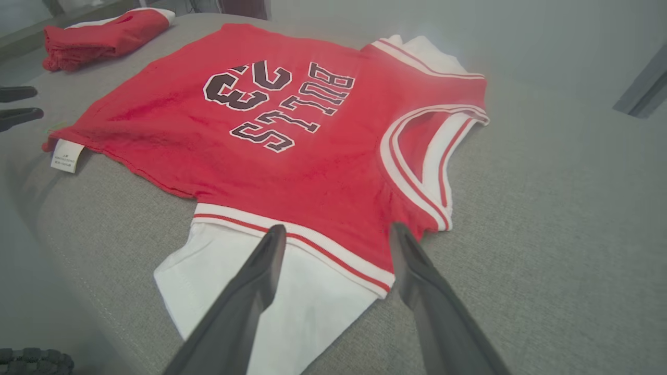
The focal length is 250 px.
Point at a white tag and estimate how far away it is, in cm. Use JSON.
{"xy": [68, 149], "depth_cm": 25.8}
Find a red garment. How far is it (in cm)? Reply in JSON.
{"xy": [79, 45], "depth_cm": 35.8}
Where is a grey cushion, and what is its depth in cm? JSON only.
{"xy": [547, 257], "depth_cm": 17.8}
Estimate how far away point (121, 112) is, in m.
0.285
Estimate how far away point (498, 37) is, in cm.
52.2
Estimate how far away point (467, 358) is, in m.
0.054
